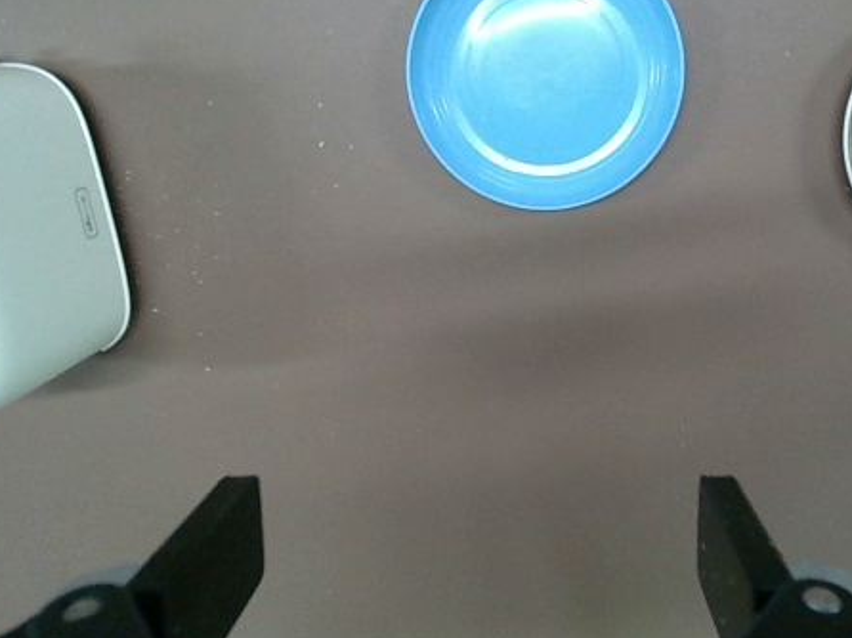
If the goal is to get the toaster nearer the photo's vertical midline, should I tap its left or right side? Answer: left
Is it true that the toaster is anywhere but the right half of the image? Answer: yes
